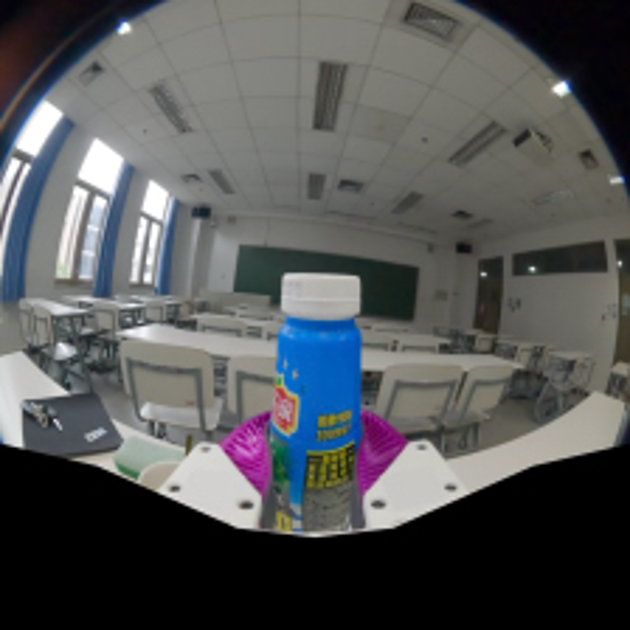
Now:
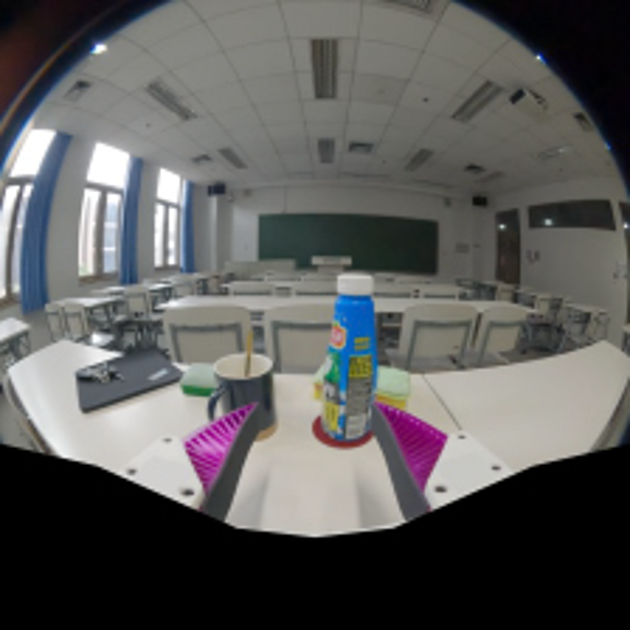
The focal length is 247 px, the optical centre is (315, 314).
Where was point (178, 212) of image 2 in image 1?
[161, 229]
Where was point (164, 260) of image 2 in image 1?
[140, 276]
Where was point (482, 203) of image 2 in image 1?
[466, 251]
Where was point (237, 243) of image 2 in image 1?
[215, 271]
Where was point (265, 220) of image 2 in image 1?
[245, 251]
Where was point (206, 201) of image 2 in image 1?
[190, 222]
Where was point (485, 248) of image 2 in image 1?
[464, 296]
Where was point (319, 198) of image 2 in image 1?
[302, 234]
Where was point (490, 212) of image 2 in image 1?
[474, 259]
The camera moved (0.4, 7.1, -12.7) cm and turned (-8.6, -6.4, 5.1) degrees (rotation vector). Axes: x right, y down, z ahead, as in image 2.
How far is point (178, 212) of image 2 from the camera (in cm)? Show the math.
In image 1: (161, 229)
Lens distortion: too large to triangulate
Estimated depth ~ 480.1 cm
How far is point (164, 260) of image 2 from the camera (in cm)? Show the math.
In image 1: (140, 276)
Lens distortion: too large to triangulate
Estimated depth ~ 462.3 cm
